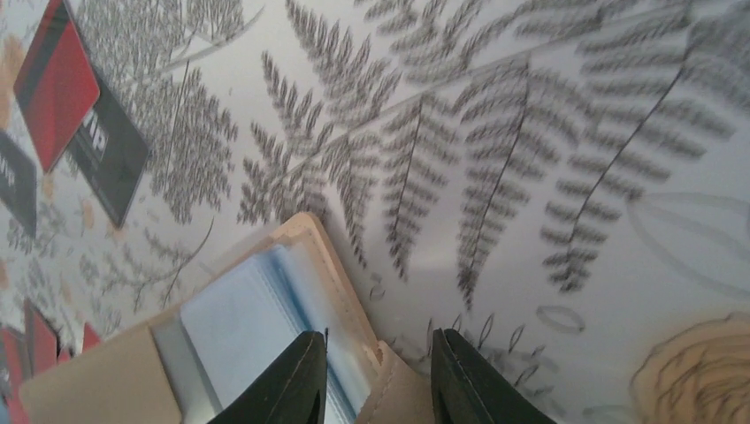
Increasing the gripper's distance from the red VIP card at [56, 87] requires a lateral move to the right.
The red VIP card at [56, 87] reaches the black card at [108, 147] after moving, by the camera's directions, 0.037 meters right, 0.032 meters down and 0.016 meters back.
